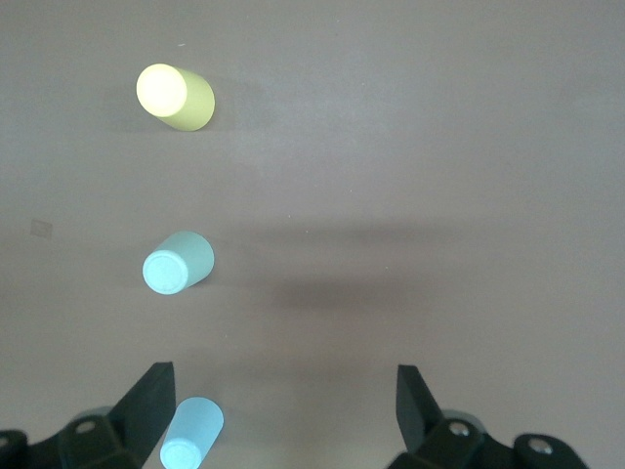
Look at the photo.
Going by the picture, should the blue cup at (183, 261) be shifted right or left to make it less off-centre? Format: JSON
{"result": "right"}
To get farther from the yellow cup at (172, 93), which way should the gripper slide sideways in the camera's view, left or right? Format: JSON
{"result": "right"}
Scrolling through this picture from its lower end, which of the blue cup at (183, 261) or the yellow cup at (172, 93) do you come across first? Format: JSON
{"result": "the blue cup"}
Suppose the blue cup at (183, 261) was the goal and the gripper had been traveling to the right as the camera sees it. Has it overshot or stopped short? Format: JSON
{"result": "overshot"}
